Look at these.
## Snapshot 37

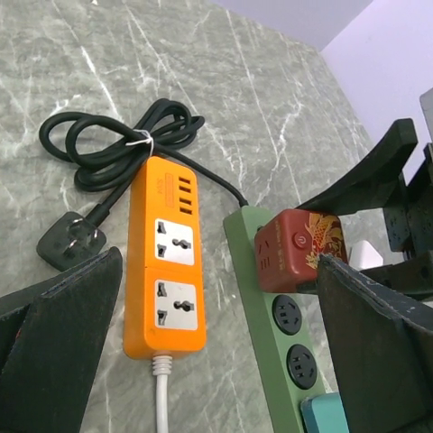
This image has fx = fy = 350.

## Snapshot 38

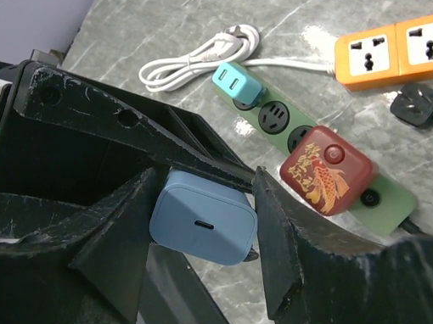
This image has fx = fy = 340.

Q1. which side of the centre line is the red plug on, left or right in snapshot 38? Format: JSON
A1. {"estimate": "right"}

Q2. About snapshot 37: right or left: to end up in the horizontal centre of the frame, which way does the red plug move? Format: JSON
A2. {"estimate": "left"}

